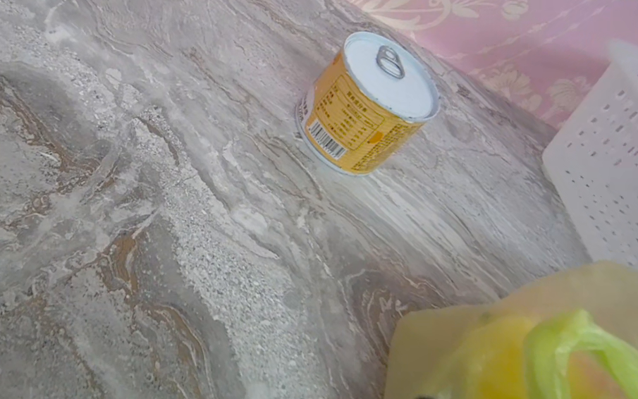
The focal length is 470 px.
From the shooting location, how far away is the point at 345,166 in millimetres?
357

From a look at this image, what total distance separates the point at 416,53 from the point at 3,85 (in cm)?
40.7

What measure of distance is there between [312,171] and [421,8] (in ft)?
0.949

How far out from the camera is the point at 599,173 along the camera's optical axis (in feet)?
1.561

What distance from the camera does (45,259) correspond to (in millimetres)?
204

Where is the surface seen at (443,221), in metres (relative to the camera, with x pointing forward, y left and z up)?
(0.398, -0.085, -0.013)

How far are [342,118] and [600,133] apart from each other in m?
0.251

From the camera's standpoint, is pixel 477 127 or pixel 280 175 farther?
pixel 477 127

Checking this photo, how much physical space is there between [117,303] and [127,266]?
1.9cm

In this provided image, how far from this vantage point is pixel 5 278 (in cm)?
19.0

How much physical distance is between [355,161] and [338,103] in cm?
4.3

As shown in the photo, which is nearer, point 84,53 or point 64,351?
point 64,351

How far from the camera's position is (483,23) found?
0.556 m

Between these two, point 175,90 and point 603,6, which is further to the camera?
point 603,6

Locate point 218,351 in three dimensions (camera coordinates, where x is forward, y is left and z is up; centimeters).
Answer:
(23.9, 5.0, -7.0)

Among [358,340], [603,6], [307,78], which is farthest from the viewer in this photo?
[603,6]

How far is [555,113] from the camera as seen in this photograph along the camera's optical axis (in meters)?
0.623

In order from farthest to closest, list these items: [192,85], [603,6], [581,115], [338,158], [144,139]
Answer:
[603,6]
[581,115]
[338,158]
[192,85]
[144,139]

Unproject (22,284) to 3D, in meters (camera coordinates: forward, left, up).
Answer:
(0.193, 0.133, -0.038)

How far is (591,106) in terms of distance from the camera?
1.595ft

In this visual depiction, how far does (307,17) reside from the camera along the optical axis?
1.484 ft

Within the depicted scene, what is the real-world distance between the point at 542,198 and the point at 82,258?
16.24 inches

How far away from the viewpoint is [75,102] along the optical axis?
25.5 cm
